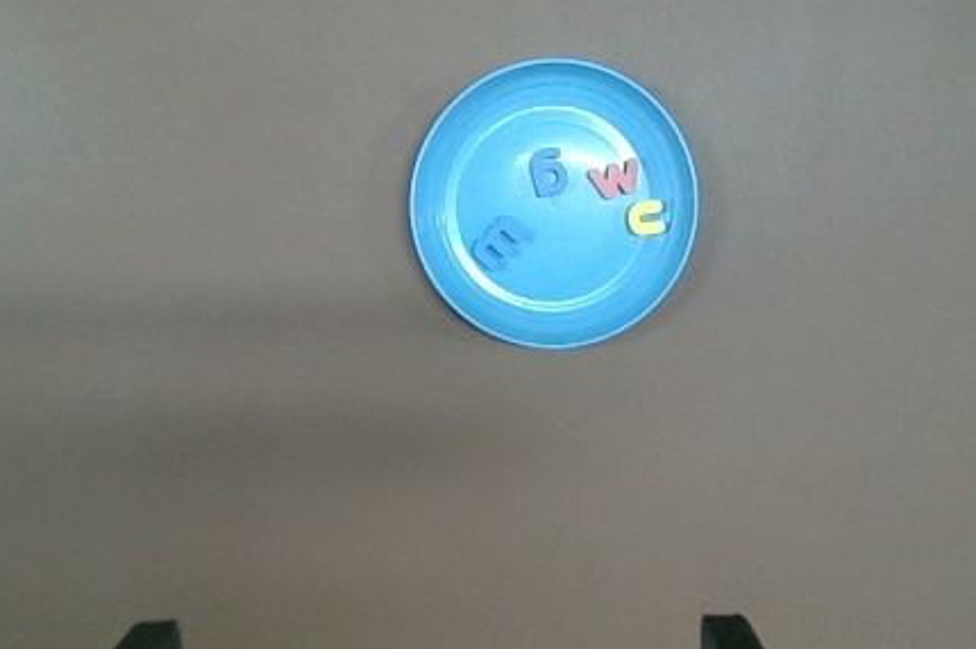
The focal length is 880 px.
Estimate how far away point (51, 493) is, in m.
0.663
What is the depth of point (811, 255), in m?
0.626
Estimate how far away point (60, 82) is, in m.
0.621
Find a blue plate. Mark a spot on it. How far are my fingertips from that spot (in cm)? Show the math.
Where the fingertips would meet: at (444, 629), depth ~ 16.4 cm
Blue plate: at (554, 182), depth ~ 61.8 cm
Forward = object depth - fingertip depth = 61.8 - 16.4 = 45.4 cm
Right of the fingertips ~ 4.8 cm
Down from the fingertips ~ -14.9 cm
Straight-line distance = sqrt(forward**2 + right**2 + down**2) = sqrt(45.4**2 + 4.8**2 + (-14.9)**2) = 48.0 cm
